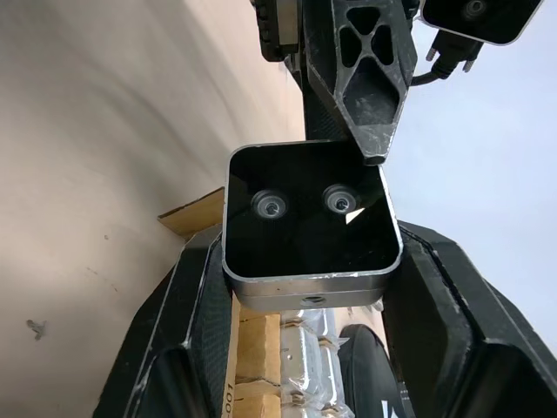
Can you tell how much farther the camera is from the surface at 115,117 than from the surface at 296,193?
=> 0.102 m
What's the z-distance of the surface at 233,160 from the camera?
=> 0.097 m
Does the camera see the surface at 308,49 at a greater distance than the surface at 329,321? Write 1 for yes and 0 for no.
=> 0
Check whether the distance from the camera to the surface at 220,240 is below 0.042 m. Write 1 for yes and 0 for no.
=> 0
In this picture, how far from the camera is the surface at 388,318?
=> 0.083 m
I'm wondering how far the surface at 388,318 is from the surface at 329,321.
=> 0.215 m
